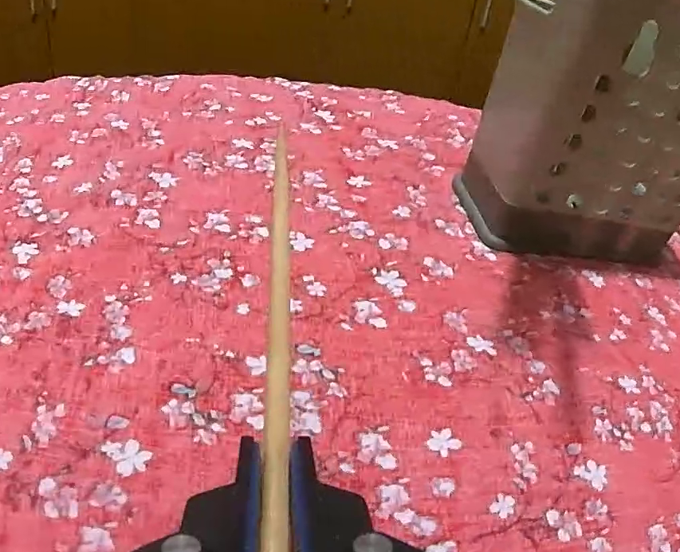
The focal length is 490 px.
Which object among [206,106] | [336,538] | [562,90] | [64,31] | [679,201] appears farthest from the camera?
[64,31]

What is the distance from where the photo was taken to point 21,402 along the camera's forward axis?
120mm

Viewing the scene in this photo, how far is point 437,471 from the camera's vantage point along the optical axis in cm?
13.3

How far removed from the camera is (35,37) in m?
1.017

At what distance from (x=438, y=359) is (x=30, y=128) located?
9.65 inches

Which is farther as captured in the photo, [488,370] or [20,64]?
[20,64]

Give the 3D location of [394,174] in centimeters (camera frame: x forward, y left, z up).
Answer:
(24.3, -2.8, 5.1)

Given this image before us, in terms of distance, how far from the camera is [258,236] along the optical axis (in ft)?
0.632

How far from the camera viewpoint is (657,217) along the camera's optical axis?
0.220 m

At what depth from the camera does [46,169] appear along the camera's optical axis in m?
0.205

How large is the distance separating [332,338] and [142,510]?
82mm

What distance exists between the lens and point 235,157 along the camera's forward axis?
0.230m

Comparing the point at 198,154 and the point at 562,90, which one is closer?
the point at 562,90

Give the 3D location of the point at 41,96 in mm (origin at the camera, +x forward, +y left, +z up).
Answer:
(261, 188, 124)

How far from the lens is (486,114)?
215 mm

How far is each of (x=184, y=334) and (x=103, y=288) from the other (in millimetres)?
37

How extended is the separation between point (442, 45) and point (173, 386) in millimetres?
1371

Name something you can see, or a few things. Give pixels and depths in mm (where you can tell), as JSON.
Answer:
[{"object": "chopstick", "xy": [276, 324]}, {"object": "perforated utensil holder", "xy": [619, 132], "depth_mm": 177}, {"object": "yellow cabinets", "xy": [182, 5], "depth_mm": 1071}]
